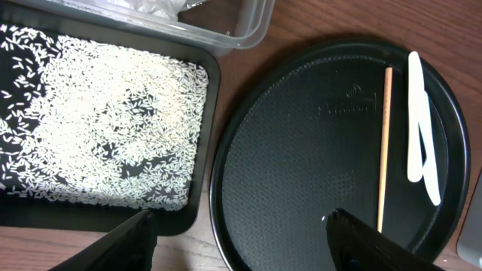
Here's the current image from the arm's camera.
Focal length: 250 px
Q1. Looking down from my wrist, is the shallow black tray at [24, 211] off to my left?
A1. yes

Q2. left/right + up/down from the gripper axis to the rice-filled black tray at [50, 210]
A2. 19.4 centimeters to the left, 10.3 centimeters down

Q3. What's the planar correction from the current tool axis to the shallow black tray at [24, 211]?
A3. 21.4 centimeters to the left, 9.9 centimeters down

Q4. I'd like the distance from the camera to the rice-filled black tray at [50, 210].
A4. about 24.4 centimeters

